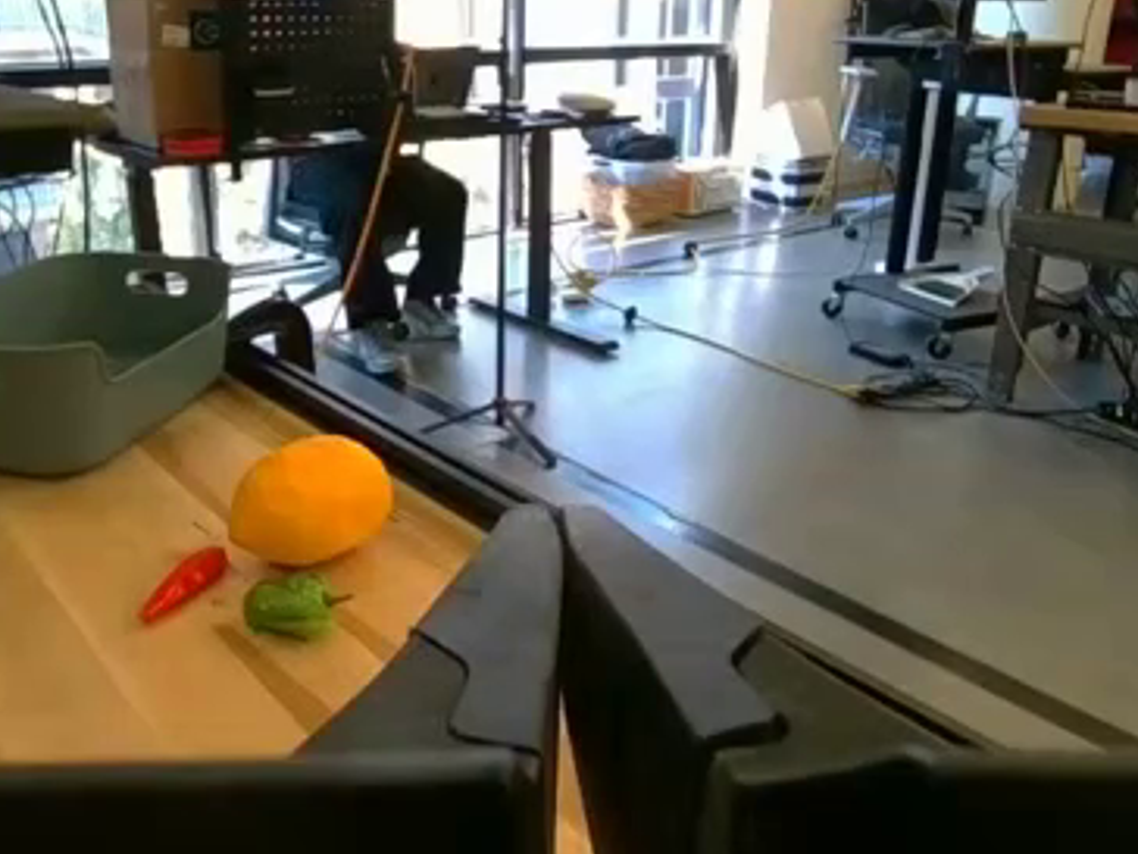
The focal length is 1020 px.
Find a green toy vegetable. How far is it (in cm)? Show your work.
Position in the image: (286, 608)
Edges: (249, 596), (328, 612)
Size in pixels = sqrt((328 - 249)^2 + (612 - 596)^2) = 81 px
Physical size: about 3.4 cm
Depth = focal length * physical size / size in pixels = 1020 * 3.4 / 81 = 42.8 cm
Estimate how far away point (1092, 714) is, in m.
1.700
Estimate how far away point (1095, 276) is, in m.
3.053
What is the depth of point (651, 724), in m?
0.071
